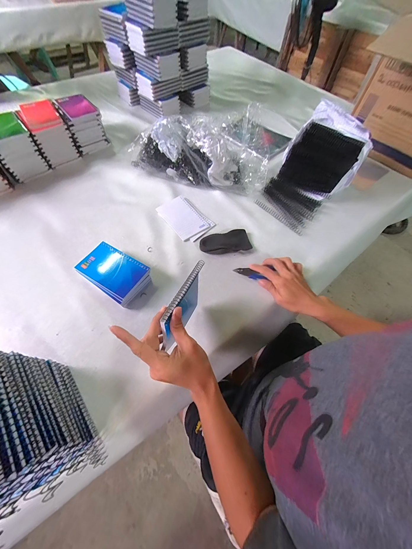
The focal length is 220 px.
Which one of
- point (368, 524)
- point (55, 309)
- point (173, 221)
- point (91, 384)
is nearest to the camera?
point (368, 524)

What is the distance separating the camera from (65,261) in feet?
1.571

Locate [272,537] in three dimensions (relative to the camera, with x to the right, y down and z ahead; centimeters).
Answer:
(6.5, 25.8, 21.5)

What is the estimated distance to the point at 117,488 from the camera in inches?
34.02

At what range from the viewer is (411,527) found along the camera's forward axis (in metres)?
0.130

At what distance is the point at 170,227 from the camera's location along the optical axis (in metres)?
0.544

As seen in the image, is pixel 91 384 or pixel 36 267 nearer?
pixel 91 384

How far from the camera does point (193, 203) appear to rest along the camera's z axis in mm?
584

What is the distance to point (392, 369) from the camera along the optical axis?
0.735 feet

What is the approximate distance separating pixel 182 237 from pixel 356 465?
18.20 inches

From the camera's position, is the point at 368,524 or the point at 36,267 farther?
the point at 36,267

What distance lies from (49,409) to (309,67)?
8.353 ft

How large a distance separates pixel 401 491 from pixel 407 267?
5.703ft

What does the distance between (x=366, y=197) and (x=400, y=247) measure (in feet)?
3.951

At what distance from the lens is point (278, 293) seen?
430 millimetres

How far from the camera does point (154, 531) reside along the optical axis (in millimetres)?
831

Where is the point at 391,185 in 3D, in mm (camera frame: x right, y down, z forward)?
(563, -271, 667)

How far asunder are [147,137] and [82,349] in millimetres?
514

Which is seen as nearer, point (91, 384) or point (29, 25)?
point (91, 384)

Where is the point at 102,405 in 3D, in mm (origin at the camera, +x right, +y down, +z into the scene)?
(-164, 207, 347)

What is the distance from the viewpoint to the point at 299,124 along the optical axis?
2.632ft

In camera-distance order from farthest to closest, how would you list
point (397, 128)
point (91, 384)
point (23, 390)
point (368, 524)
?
point (397, 128) > point (91, 384) > point (23, 390) > point (368, 524)

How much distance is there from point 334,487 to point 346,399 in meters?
0.079
